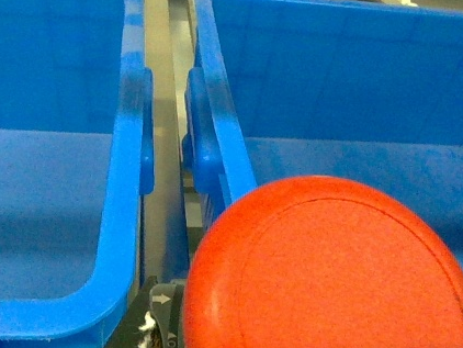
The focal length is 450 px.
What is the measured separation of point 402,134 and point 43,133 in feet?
1.319

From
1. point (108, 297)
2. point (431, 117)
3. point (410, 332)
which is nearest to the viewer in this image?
point (410, 332)

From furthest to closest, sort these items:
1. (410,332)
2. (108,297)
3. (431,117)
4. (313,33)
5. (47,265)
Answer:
1. (431,117)
2. (313,33)
3. (47,265)
4. (108,297)
5. (410,332)

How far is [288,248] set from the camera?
0.067 metres

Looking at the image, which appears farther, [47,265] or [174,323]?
[47,265]

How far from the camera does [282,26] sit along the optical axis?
417 mm

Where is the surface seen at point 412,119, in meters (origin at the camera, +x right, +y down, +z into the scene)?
(0.205, -0.062, 0.520)

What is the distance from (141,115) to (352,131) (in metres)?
0.330

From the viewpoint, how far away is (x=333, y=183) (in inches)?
2.73

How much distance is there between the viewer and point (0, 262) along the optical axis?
346mm

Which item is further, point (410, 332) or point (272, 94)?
point (272, 94)

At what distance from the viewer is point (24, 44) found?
1.266 feet

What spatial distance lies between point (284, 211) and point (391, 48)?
43.0cm

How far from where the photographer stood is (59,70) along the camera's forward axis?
40.7 centimetres

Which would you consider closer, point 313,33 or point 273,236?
point 273,236

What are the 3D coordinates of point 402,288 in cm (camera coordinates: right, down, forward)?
(2.4, 1.6, 6.4)

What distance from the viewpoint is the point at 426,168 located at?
52.0 centimetres

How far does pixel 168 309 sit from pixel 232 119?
188 mm

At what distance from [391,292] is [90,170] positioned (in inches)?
15.52

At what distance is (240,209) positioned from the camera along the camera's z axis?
0.230 ft

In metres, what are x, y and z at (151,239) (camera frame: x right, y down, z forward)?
(-0.066, 0.055, 0.362)

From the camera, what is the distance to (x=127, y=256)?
171 mm

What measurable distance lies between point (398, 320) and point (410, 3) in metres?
1.065
